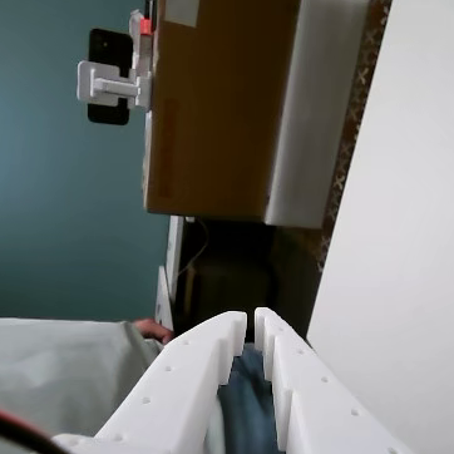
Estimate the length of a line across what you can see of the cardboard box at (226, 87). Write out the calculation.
Physical size ≈ 26.2 cm
Endpoints: (154, 83), (284, 91)
Apparent size = √((284 − 154)² + (91 − 83)²) = 130 px
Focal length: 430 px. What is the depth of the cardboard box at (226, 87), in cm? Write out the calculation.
Depth = focal length × physical size ÷ apparent size = 430 × 26.2 ÷ 130 = 86.7 cm
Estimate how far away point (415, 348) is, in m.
0.35
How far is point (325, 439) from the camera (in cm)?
8.3
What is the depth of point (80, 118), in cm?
339.9
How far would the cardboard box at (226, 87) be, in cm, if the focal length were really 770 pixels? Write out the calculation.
Depth = focal length × physical size ÷ apparent size = 770 × 26.2 ÷ 130 = 155.2 cm
